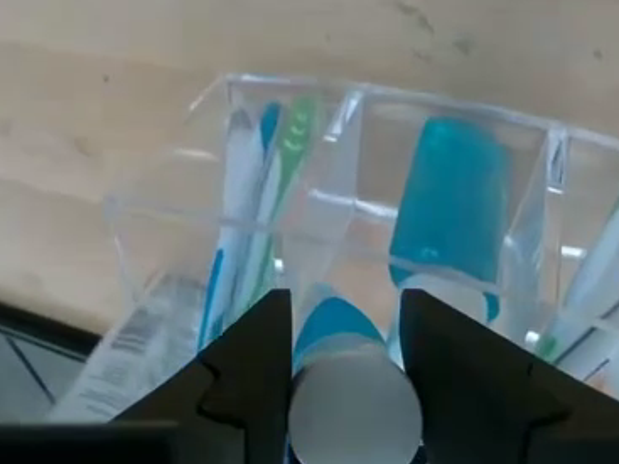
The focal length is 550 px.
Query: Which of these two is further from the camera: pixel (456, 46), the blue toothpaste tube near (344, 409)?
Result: Pixel (456, 46)
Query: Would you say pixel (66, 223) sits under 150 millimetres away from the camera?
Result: No
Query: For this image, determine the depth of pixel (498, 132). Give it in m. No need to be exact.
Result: Approx. 0.19 metres
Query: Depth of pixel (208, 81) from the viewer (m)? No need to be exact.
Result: Approx. 0.21 metres
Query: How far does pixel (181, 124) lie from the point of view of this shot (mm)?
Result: Approx. 236 millimetres
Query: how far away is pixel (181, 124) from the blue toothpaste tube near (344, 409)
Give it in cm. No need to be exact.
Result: Approx. 18 centimetres
